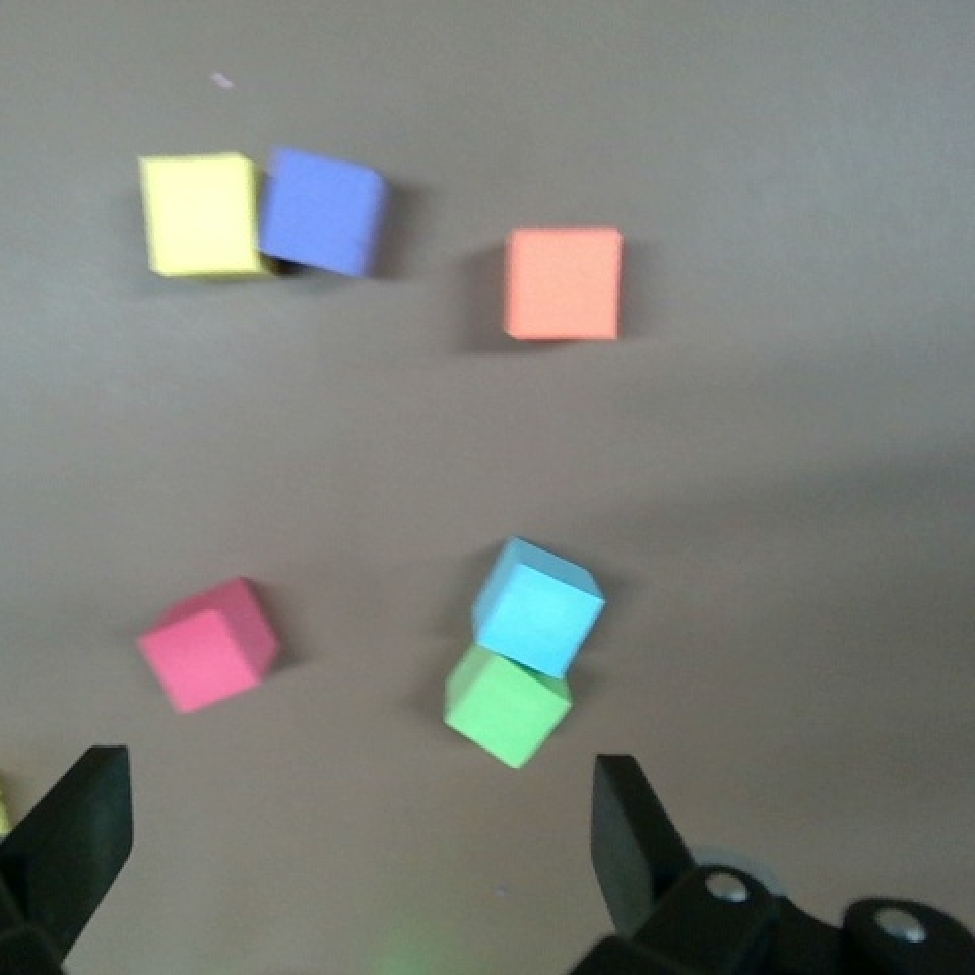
1. A tight bounding box around the yellow block seen at x=200, y=198 must grow to also include the orange block seen at x=561, y=269. Which side edge has to be pushed outward, the right or left one?
right
2. Excluding the object nearer the right edge of the view, which one remains, the yellow block seen at x=200, y=198 or the orange block seen at x=561, y=269?
the yellow block
3. On a round trip from its current spot to the light blue block seen at x=539, y=604 and back, does the gripper's return leg head left in the camera view?
yes
4. If the gripper moved sideways into the small matte green foam cube seen at x=502, y=705, which side of the gripper, right or left, would lead into the contact, as the camera sees it?
right
